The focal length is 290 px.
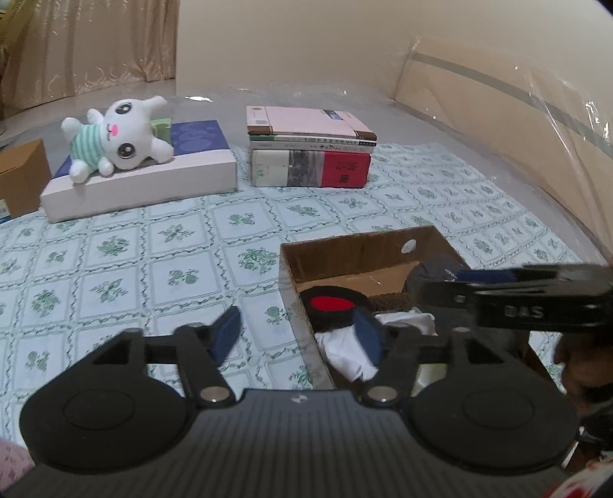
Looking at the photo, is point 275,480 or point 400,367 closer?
point 275,480

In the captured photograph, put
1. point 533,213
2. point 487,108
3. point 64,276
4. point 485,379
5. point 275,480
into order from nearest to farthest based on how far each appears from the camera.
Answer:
point 275,480
point 485,379
point 64,276
point 533,213
point 487,108

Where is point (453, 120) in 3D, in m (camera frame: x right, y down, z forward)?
(0.760, -0.601, 1.172)

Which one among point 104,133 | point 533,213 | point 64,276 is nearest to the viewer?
point 64,276

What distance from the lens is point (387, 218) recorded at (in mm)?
466

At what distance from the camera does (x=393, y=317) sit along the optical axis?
240 millimetres

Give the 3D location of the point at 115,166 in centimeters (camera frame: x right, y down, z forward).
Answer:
(-31.1, -12.8, 40.0)

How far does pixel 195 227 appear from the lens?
39.4 cm

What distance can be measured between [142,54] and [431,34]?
176.2cm

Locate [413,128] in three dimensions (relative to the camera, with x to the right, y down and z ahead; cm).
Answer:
(46.3, -46.3, 103.6)

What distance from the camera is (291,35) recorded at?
1071mm

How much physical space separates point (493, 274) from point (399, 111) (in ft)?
4.27

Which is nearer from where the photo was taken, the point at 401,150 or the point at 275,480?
the point at 275,480

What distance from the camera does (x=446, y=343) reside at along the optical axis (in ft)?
0.28

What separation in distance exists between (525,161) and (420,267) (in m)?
1.04

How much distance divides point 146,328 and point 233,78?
3.946 ft

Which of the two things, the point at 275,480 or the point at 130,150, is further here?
the point at 130,150

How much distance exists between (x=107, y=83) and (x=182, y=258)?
6.114ft

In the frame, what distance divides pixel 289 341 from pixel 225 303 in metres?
0.08

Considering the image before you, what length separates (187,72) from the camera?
1019 millimetres

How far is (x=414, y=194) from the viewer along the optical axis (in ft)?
1.84

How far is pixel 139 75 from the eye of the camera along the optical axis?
1444mm

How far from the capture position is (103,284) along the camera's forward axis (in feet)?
0.96
